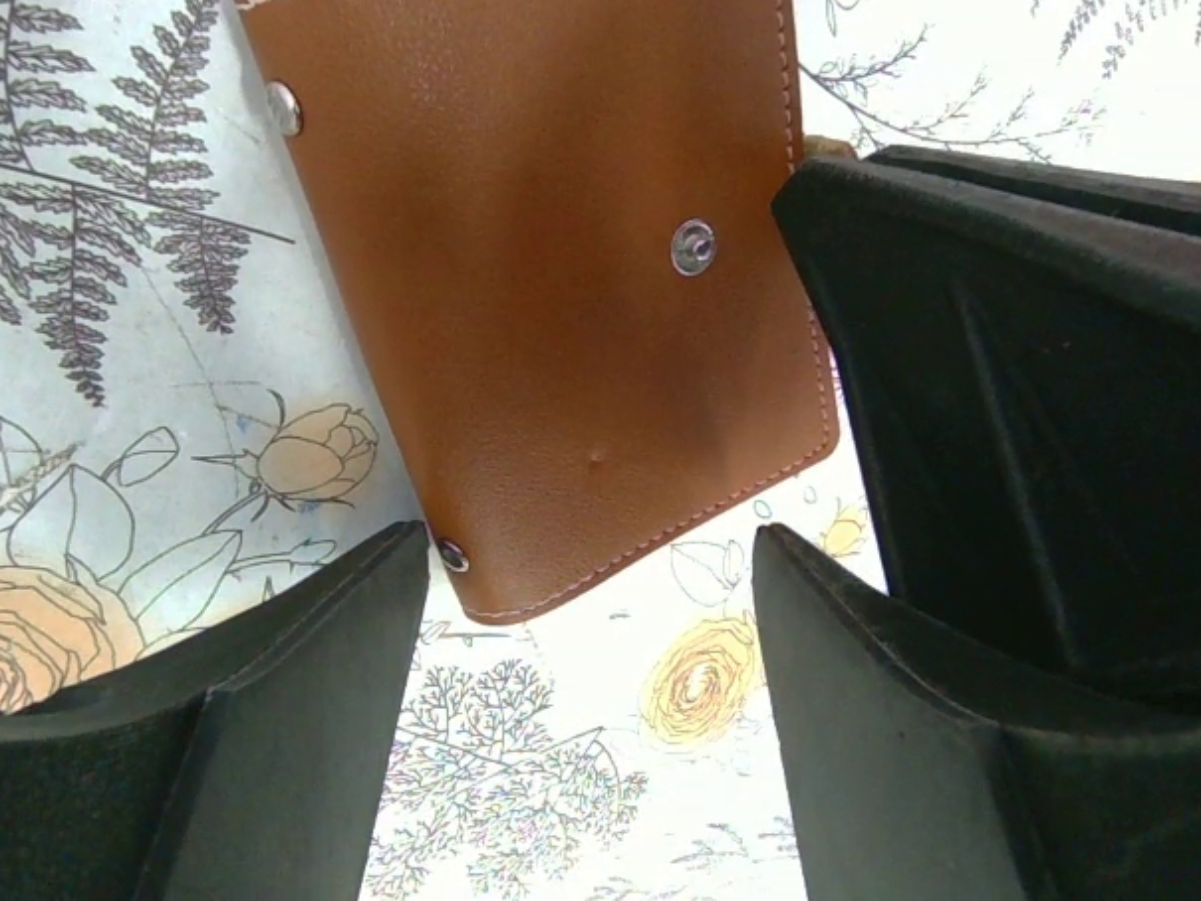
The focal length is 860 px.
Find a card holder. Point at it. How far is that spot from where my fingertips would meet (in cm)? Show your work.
Where the fingertips would meet: pixel (587, 541), depth ~ 14.9 cm
Card holder: pixel (540, 98), depth ~ 11.8 cm
Ahead = object depth - fingertip depth = 11.8 - 14.9 = -3.1 cm
Right of the fingertips ~ -0.6 cm
Down from the fingertips ~ -6.5 cm
Straight-line distance = sqrt(ahead**2 + right**2 + down**2) = sqrt((-3.1)**2 + (-0.6)**2 + (-6.5)**2) = 7.2 cm
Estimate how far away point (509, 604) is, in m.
0.150
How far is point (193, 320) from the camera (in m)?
0.120
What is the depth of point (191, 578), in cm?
13.2
